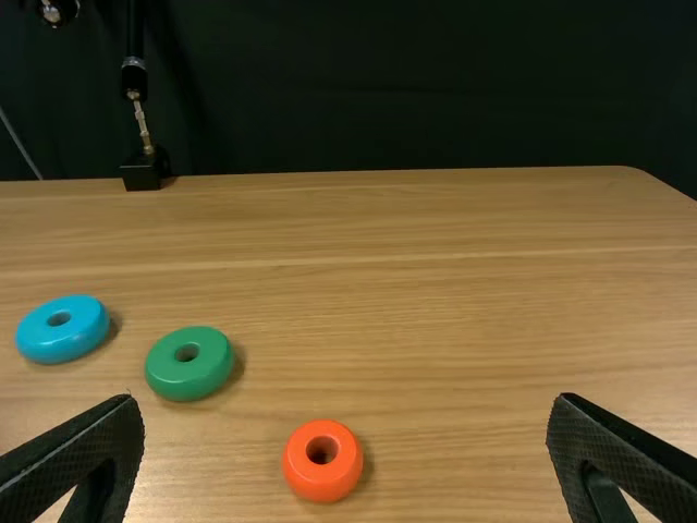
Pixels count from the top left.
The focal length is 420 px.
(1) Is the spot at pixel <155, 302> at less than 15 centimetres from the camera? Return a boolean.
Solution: false
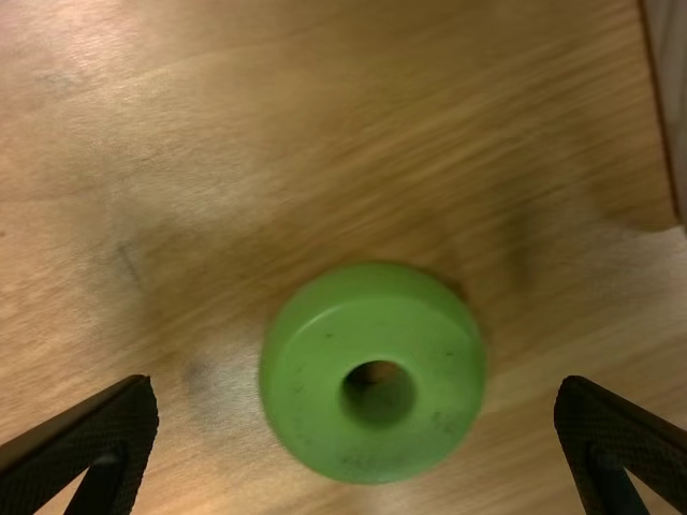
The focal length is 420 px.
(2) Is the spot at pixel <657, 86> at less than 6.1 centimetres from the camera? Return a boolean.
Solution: false
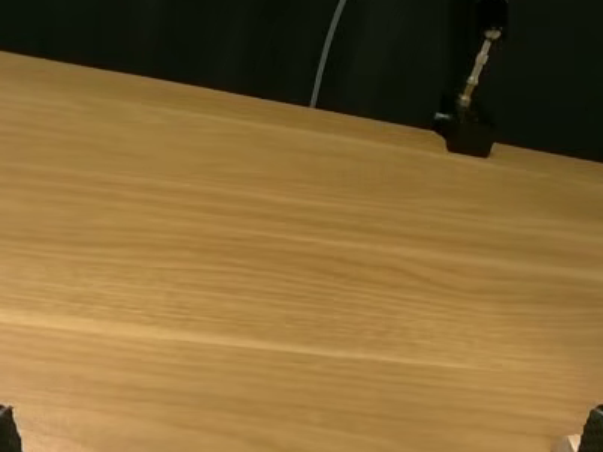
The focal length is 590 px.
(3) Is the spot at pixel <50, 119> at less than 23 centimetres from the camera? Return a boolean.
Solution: false
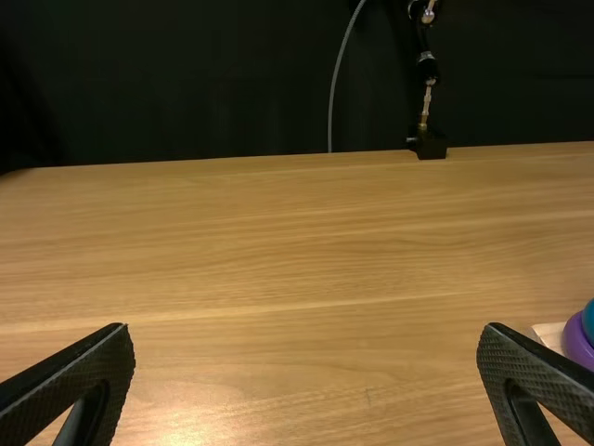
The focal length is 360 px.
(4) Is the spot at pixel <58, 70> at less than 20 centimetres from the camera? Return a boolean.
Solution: false
